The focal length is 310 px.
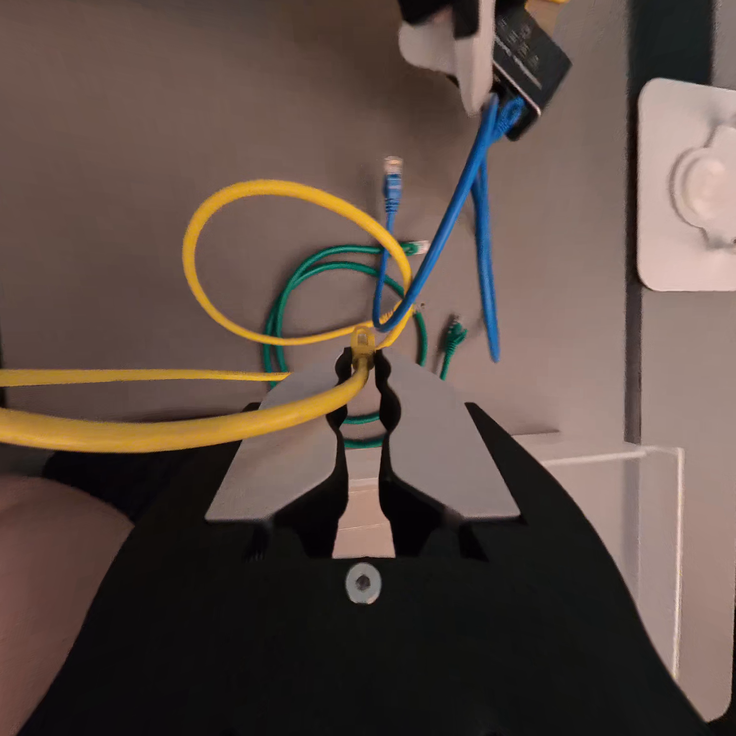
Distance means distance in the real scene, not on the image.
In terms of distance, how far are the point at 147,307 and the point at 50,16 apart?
219 millimetres

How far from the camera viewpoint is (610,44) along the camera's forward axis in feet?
1.065

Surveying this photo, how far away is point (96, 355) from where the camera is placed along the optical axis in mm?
245

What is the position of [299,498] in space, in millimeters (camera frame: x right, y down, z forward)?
(-15, 28, 67)

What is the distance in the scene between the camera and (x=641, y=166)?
1.100 ft

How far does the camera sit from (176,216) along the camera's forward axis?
0.827 ft

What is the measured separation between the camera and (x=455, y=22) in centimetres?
17.8

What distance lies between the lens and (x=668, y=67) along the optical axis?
1.117ft

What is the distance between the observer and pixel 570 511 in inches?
2.56

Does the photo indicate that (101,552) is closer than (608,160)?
Yes

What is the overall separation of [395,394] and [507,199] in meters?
0.306

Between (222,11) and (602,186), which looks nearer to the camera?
(222,11)

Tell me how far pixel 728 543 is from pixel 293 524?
609 mm

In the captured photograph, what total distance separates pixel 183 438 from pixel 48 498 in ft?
0.868

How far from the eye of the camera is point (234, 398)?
0.268 metres

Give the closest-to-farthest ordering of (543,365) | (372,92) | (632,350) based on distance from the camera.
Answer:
(372,92)
(543,365)
(632,350)

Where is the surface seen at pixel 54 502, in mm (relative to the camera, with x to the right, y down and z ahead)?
(-231, 99, 227)
